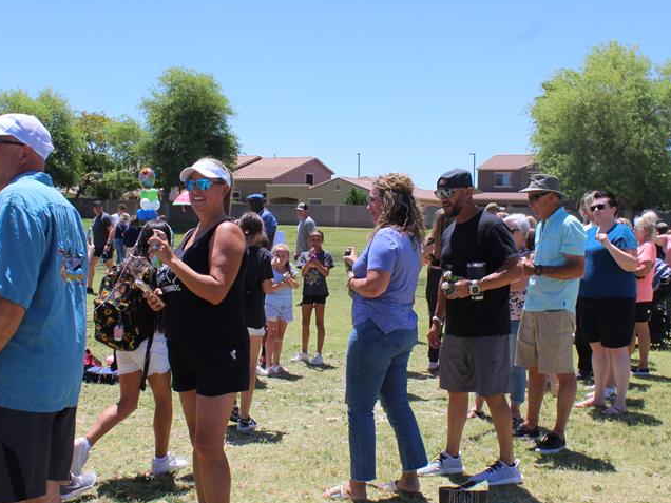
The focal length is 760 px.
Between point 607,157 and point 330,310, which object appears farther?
point 607,157

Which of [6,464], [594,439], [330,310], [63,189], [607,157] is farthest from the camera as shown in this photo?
[63,189]

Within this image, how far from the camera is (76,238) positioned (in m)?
3.06

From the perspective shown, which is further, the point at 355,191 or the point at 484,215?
the point at 355,191

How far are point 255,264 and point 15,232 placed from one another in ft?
12.3

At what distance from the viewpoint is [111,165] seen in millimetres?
77842

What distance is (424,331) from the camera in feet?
42.1

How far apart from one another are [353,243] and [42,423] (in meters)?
37.1

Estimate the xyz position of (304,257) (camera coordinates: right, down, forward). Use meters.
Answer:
(-0.39, 0.08, 9.61)

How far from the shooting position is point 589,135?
55363 mm

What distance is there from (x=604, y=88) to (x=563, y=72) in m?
5.29

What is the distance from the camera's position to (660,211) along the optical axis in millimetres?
53926

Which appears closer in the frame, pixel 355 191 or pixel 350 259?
pixel 350 259

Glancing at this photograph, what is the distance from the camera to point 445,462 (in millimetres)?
5559

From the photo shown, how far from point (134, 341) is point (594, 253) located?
4.63 metres

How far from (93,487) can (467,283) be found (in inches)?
111

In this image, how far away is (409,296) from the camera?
15.7 ft

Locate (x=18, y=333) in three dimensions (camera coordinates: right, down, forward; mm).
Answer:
(-1193, 310, 2855)

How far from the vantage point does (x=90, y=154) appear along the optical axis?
77.6 m

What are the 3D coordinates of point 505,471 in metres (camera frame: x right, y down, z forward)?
(1.18, 1.53, 5.31)

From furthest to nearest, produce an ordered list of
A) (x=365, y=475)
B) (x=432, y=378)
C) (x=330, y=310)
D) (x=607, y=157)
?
(x=607, y=157)
(x=330, y=310)
(x=432, y=378)
(x=365, y=475)

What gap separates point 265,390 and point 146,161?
53686 millimetres

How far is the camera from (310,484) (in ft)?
17.3
